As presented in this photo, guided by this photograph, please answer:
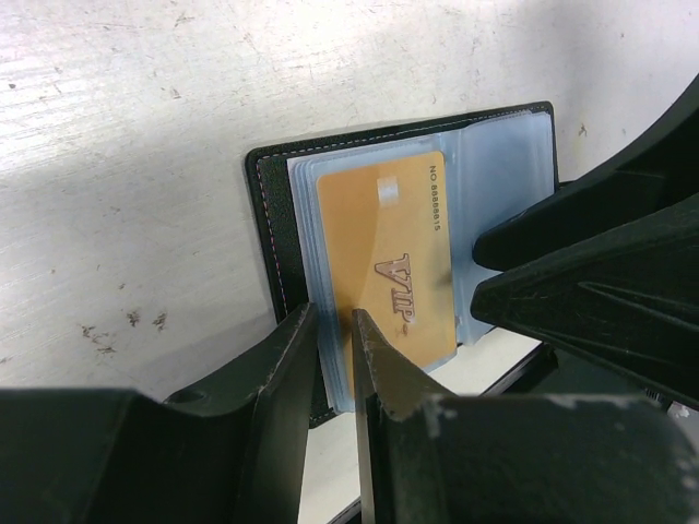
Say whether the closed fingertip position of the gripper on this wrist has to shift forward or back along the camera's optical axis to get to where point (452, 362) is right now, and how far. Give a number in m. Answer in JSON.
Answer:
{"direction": "forward", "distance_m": 0.057}

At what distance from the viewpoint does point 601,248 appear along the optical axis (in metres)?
0.127

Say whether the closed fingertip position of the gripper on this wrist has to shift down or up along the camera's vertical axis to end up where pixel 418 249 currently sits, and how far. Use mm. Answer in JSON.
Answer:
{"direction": "up", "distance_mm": 24}

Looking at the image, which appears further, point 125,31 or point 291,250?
point 291,250

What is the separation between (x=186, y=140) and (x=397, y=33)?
0.088 meters

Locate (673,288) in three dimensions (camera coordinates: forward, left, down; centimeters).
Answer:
(12.4, -9.6, 0.6)

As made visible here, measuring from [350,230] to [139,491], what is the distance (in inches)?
4.68

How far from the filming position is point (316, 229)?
0.143 m

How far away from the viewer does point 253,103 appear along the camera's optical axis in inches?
5.20

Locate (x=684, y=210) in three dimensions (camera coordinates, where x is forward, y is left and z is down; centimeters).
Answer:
(11.8, -9.3, -1.6)

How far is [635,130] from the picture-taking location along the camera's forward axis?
0.869 ft

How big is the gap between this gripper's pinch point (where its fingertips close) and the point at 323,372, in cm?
2.4

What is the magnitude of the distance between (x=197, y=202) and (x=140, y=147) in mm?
21

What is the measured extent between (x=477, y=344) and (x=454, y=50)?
13.5cm

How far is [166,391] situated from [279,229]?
6.2cm

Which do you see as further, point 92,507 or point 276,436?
point 276,436

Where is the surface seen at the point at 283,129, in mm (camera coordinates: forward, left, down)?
(139, 21, -45)

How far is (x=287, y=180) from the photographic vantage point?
0.140 metres

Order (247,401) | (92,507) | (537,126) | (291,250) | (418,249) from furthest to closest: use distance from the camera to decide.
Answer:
(537,126) → (418,249) → (291,250) → (247,401) → (92,507)

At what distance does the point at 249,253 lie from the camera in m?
0.140

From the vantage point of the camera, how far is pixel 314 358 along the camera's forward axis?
0.137 m

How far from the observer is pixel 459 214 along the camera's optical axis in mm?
182

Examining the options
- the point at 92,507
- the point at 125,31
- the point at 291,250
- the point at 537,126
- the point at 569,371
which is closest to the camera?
the point at 92,507

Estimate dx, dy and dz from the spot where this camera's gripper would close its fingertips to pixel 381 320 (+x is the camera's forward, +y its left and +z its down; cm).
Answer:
(1.3, -1.8, 0.3)

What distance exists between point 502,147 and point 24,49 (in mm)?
172

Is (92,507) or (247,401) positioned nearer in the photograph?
(92,507)

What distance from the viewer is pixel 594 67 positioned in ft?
0.752
